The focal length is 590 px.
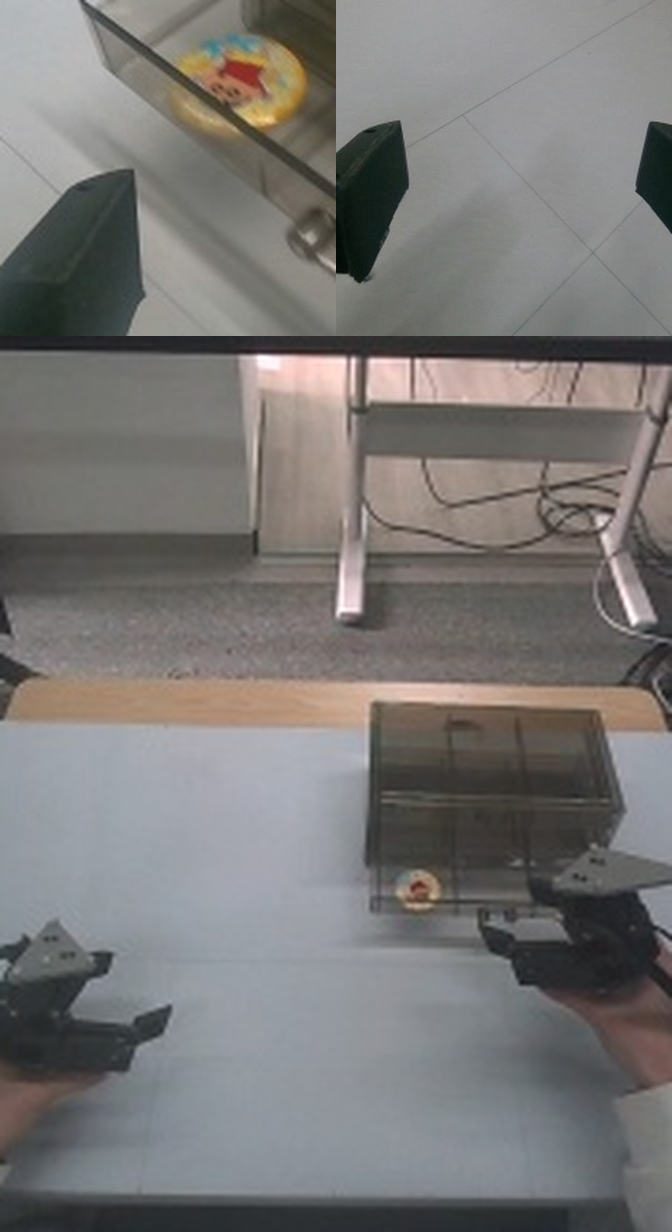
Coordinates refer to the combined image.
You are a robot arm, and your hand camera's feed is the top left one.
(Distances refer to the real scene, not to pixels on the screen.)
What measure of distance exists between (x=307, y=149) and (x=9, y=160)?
111mm

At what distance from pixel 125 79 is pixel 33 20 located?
10.1cm

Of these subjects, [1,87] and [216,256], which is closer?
[216,256]

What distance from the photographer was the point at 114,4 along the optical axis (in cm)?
18.7

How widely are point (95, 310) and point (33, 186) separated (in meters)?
0.15

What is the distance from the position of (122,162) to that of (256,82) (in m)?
0.06

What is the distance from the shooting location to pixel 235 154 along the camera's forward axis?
16.3 centimetres

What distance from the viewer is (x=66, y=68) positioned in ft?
0.84

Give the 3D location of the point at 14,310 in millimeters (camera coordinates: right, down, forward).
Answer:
(-17, 17, 71)

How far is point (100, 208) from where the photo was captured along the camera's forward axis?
8.7cm

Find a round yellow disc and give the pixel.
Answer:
(240, 79)

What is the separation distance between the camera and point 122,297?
0.09 m

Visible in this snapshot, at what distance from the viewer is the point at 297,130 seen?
22.1 centimetres

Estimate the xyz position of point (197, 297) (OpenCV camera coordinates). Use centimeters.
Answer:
(1.0, 4.1, 18.5)

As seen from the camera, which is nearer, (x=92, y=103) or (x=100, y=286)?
(x=100, y=286)

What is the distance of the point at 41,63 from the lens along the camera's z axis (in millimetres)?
260

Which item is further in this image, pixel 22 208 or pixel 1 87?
pixel 1 87

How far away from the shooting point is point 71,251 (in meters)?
0.08
